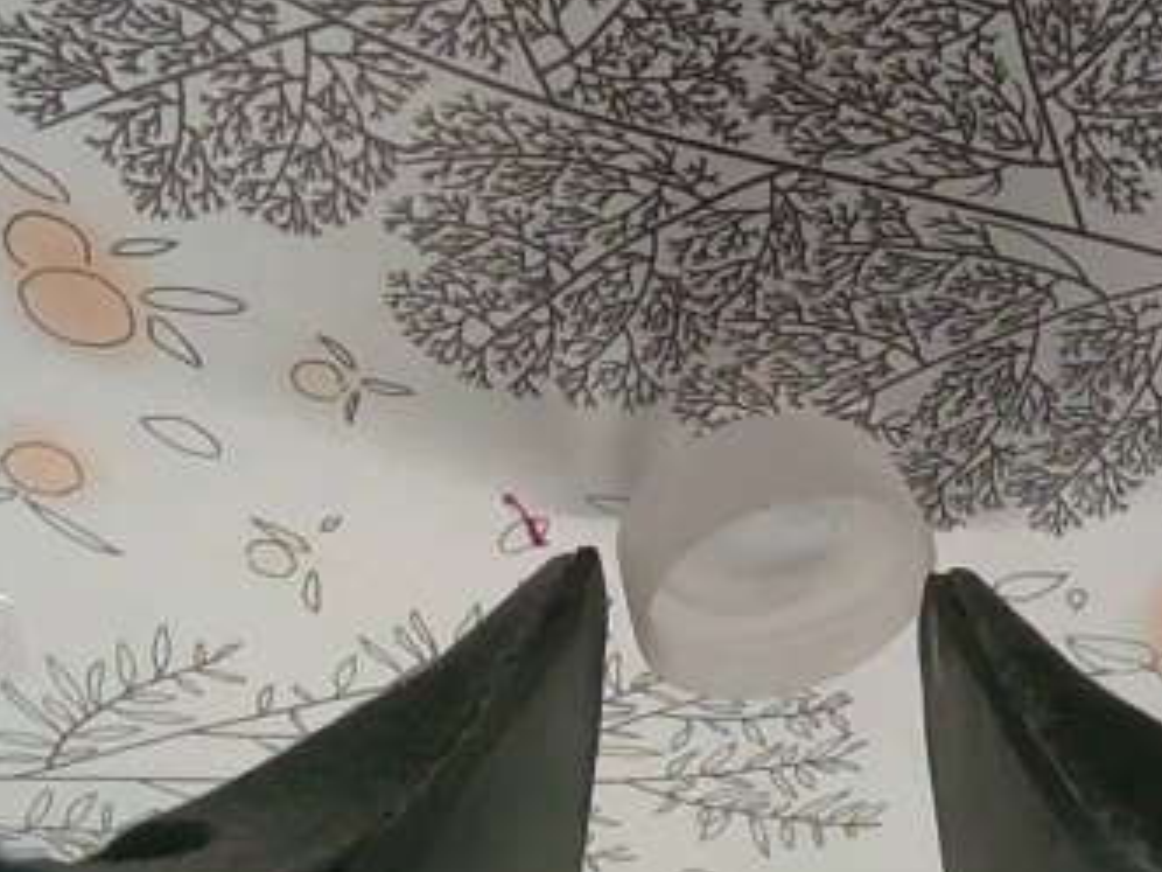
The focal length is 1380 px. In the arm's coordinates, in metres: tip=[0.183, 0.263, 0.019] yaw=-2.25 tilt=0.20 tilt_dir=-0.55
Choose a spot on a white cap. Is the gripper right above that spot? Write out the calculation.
White cap: at (771, 544)
Going straight down, the gripper lands at: (760, 591)
Gap right in the picture ~ 0.001 m
Gap up in the picture ~ 0.008 m
Picture right, in the arm's axes = (cos(yaw), sin(yaw)) = (cos(-2.25), sin(-2.25)) = (-0.628, -0.778)
Picture up, in the arm's axes = (-sin(yaw), cos(yaw)) = (0.778, -0.628)
Move = gap right * picture right + gap up * picture up = 0.001 * (-0.628, -0.778) + 0.008 * (0.778, -0.628) = (0.006, -0.006) m
Target = tip + move = (0.183, 0.263) + (0.006, -0.006) = (0.189, 0.257) m
Distance to move = sqrt(0.006**2 + (-0.006)**2) = 0.008 m
Lined up (within 0.02 m)? 0.008 < 0.02, so yes
